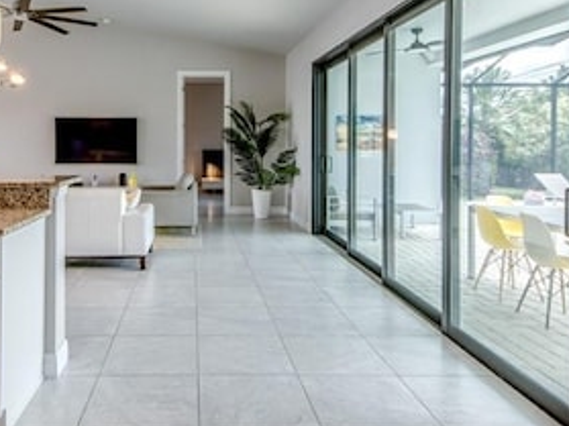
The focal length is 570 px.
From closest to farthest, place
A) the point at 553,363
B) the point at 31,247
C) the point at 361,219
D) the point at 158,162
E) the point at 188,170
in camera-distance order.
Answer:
the point at 31,247
the point at 553,363
the point at 361,219
the point at 158,162
the point at 188,170

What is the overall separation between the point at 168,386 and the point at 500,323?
199 centimetres

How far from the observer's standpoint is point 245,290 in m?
4.74

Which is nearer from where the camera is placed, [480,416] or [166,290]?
[480,416]

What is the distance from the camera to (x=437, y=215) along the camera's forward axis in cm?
414

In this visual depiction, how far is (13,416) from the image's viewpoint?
2430 mm

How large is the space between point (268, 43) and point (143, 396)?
679 centimetres

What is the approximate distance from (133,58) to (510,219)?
7.15 metres

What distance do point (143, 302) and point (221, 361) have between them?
1266 millimetres

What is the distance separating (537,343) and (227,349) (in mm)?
1674

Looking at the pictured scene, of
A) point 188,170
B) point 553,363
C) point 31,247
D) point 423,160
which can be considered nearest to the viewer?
point 31,247

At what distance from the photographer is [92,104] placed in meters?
8.94

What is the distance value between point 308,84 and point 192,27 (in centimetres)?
194

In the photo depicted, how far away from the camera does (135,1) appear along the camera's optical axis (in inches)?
267

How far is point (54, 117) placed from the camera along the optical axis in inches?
349

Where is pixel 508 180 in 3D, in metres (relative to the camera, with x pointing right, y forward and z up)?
(1.20, 3.31, 0.20)

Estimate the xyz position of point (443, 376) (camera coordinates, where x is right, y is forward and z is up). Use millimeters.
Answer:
(796, 3222, -830)

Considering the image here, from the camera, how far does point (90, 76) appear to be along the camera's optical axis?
8.86m

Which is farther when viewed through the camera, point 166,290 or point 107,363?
point 166,290

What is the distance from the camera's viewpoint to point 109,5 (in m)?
7.16

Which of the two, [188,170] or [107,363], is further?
[188,170]

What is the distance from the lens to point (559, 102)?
2.74 meters

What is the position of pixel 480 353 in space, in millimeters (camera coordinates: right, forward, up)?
(1049, 3441, -756)
